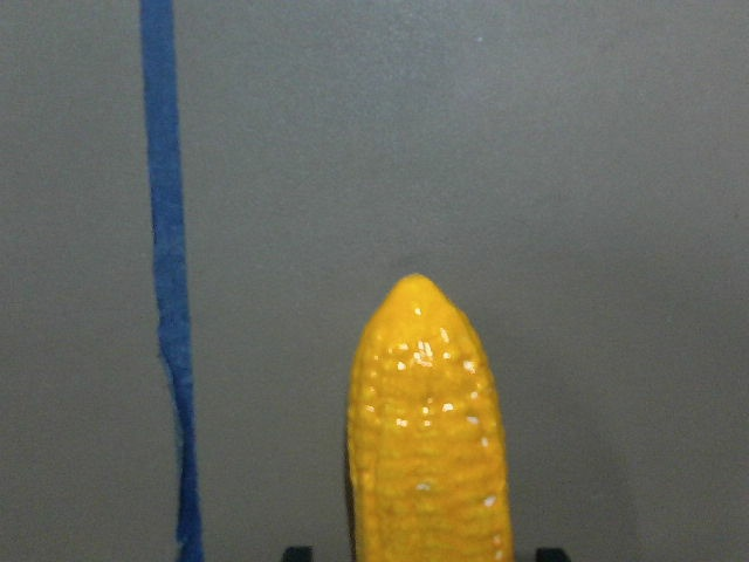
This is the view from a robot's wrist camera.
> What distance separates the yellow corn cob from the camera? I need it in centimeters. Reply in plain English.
Roughly 12.6 cm.
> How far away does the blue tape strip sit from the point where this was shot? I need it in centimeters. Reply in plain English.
16.3 cm or so.
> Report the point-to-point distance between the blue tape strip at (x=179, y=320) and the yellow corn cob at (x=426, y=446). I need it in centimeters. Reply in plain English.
Straight line: 8.4 cm.
